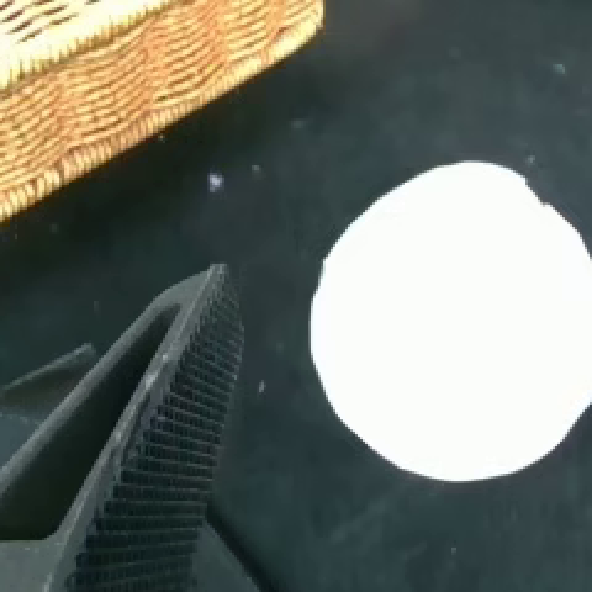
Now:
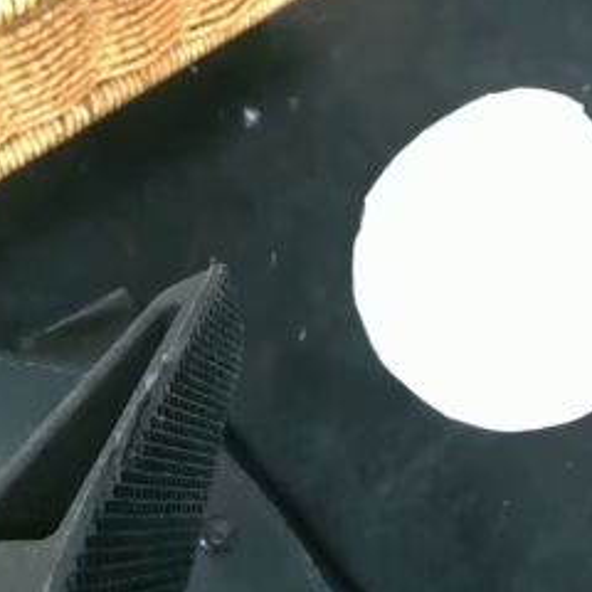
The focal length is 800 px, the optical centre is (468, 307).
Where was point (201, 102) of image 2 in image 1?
[165, 168]
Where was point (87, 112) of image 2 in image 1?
[58, 176]
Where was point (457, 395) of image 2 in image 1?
[408, 446]
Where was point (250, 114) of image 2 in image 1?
[214, 180]
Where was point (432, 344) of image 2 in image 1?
[385, 398]
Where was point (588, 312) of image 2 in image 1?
[531, 368]
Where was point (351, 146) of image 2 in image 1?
[310, 211]
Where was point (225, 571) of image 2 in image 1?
out of view
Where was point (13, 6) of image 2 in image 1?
out of view
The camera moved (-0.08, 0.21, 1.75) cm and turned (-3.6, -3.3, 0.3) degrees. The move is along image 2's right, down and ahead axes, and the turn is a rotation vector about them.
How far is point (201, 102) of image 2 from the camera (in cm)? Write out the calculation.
Same point in image 1: (165, 168)
Lens distortion: small
Without the rotation = (165, 168) rotated by (3.6, 3.3, -0.3) degrees = (212, 120)
Parallax in y = 120 - 102 = 18 px
Pixels from centre = 120 - 307 = -187 px
Depth = (focal length · move down - pixels from centre · move ahead) / parallax = (800 · 0.21 - (-187) · 1.75) / 18 = (168 - (-327.25)) / 18 = 495.25 / 18 = 27.5 cm
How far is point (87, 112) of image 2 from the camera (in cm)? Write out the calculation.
Same point in image 1: (58, 176)
Lens distortion: small
Without the rotation = (58, 176) rotated by (3.6, 3.3, -0.3) degrees = (109, 130)
Parallax in x = 109 - 87 = 22 px
Pixels from centre = 109 - 468 = -359 px
Depth = (focal length · move right - pixels from centre · move ahead) / parallax = (800 · (-0.08) - (-359) · 1.75) / 22 = (-64 - (-628.25)) / 22 = 564.25 / 22 = 25.6 cm
